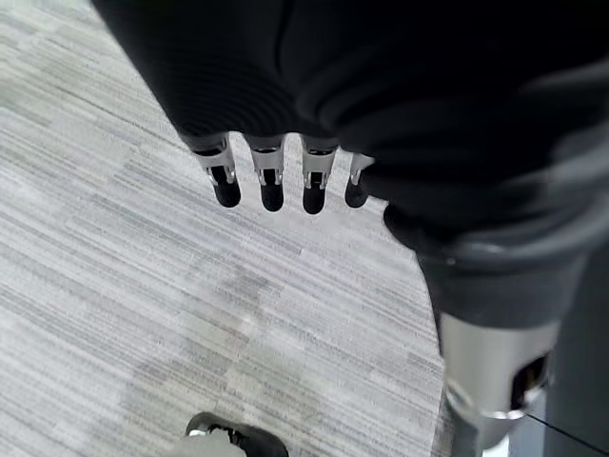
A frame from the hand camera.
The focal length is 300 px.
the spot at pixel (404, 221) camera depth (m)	0.063
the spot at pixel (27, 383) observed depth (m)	0.474
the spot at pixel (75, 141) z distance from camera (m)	0.660
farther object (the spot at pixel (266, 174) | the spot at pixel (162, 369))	spot at pixel (162, 369)
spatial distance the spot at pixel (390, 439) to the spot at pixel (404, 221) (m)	0.651
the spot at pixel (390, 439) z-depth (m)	0.576
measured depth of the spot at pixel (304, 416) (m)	0.555
